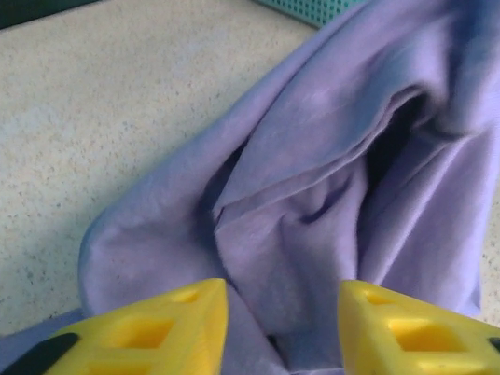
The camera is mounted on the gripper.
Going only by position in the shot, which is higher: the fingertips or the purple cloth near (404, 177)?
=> the purple cloth near (404, 177)
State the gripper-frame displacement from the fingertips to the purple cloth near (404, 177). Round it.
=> 4 cm to the right, 2 cm up, 3 cm forward
